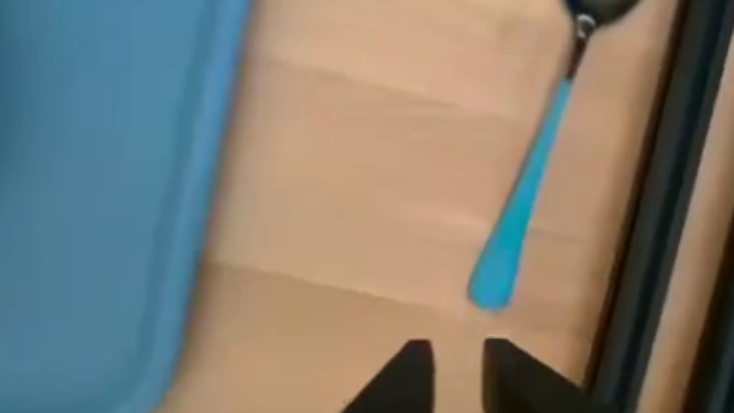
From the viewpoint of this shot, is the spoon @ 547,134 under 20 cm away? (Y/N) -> N
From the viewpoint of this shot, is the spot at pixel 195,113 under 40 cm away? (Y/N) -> Y
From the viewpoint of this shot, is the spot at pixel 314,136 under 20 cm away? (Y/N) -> N
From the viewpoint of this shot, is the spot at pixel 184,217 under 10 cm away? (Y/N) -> N
